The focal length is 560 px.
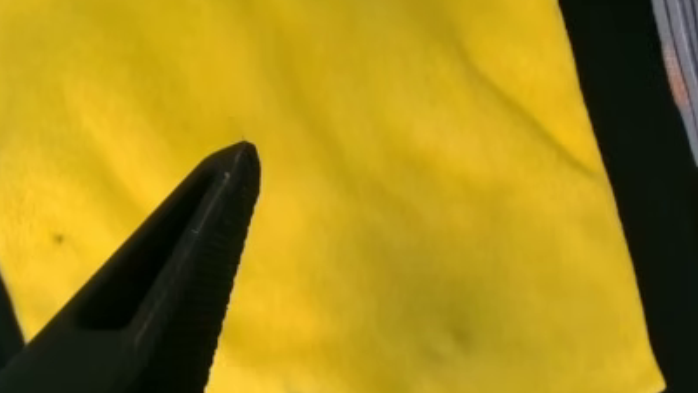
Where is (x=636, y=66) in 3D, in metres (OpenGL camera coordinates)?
(0.145, 0.065, -0.272)

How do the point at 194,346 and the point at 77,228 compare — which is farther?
the point at 77,228

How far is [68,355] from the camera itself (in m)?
0.08

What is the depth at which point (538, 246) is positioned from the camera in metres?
0.26

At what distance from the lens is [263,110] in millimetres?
256

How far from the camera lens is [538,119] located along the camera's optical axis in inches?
10.34

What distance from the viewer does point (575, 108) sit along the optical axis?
0.26 metres

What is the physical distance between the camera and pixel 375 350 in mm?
255

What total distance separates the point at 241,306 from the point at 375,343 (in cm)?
6.2

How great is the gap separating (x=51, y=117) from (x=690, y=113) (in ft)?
0.96

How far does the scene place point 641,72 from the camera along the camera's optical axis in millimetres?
272

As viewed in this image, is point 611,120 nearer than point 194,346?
No

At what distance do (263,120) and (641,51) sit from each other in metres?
0.19

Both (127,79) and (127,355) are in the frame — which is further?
(127,79)

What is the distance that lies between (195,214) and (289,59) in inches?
6.56

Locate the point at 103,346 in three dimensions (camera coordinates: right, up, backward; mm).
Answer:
(-32, -20, -77)

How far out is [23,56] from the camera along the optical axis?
24.8 centimetres

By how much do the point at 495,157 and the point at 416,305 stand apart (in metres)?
0.08

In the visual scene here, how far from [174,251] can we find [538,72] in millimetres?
216

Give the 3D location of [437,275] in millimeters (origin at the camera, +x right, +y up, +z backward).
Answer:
(42, -37, -258)

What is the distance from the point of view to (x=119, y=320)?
3.35 inches
